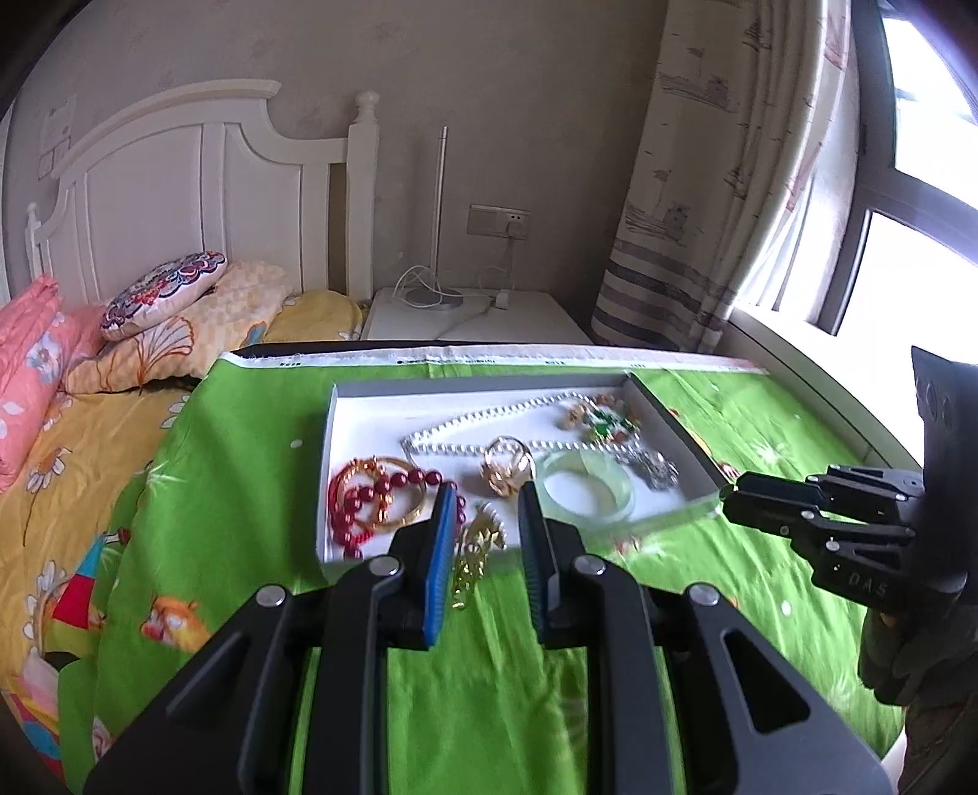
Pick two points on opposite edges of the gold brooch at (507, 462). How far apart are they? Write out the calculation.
Actual size ≈ 3.7 cm
Edges: (487, 484), (525, 445)
Size in the image = sqrt((525 - 487)^2 + (484 - 445)^2) = 54 px
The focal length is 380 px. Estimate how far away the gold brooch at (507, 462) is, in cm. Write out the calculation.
Distance = focal length * actual size / size in the image = 380 * 3.7 / 54 = 26.0 cm
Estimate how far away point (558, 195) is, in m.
0.939
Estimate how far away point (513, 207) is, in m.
0.947
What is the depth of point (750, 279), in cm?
53.6
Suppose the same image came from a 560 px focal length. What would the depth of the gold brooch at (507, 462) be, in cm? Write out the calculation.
Distance = focal length * actual size / size in the image = 560 * 3.7 / 54 = 38.4 cm
